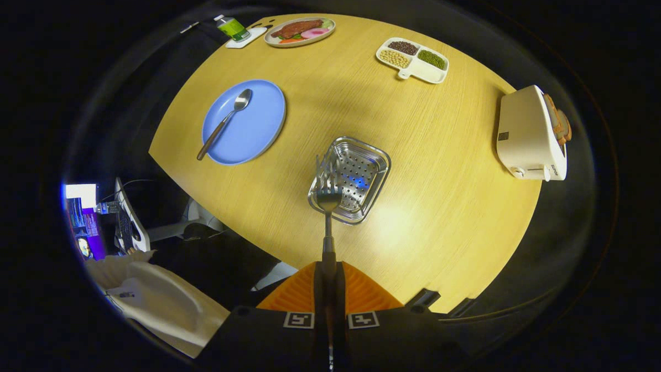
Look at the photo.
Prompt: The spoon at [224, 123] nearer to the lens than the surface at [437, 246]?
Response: No.

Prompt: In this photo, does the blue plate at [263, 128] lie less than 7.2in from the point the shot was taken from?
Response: No.

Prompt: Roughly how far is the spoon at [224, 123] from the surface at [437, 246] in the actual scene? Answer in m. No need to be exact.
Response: Approximately 0.50m.

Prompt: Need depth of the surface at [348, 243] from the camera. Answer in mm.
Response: 289mm or so.

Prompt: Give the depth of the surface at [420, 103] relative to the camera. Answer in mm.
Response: Around 277mm.

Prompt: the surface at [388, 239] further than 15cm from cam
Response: Yes.

